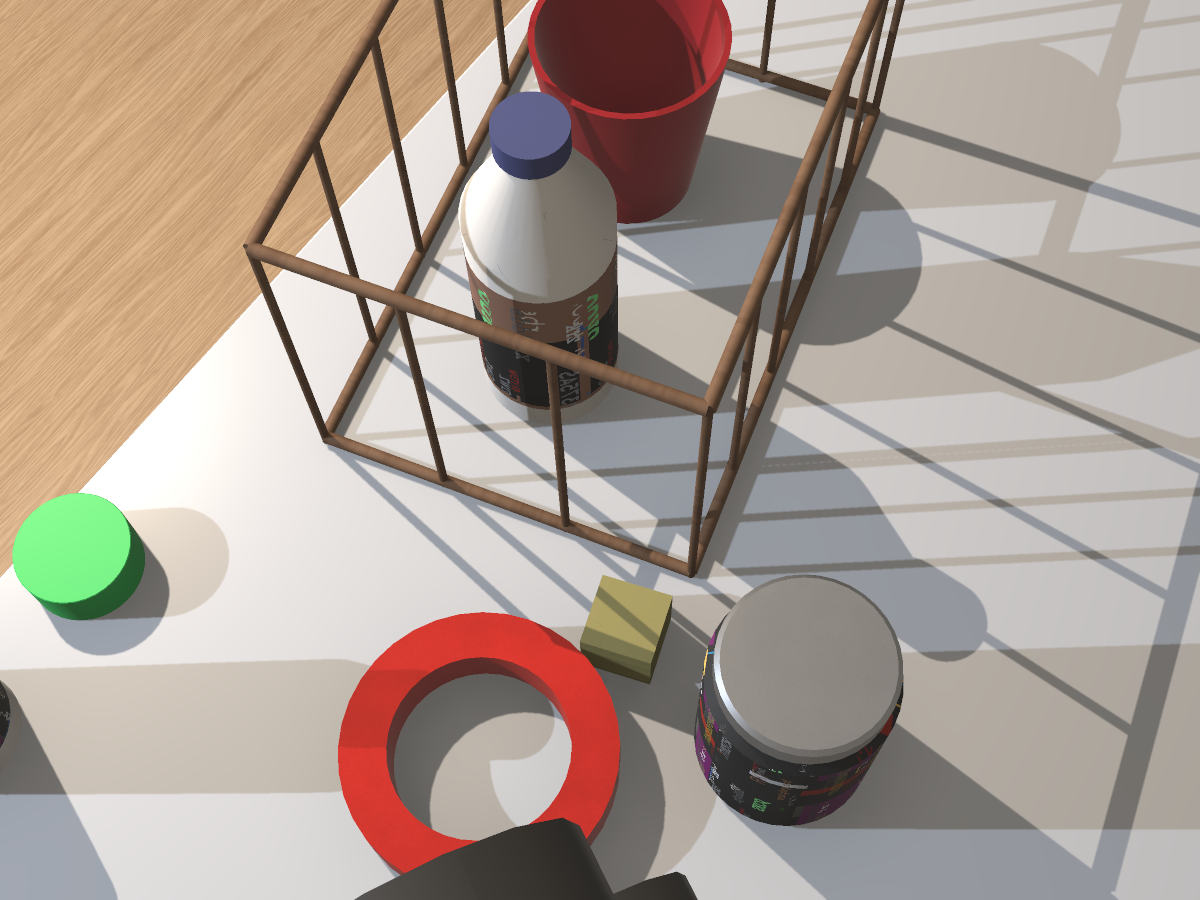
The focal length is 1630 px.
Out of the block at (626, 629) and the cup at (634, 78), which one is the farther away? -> The cup
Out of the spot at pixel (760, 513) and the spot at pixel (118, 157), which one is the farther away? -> The spot at pixel (118, 157)
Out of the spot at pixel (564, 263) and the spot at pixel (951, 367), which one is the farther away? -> The spot at pixel (951, 367)
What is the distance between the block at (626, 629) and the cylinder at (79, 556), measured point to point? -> 23.9cm
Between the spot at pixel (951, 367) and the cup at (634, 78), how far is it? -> 20.8cm
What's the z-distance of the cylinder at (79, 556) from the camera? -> 70.2cm
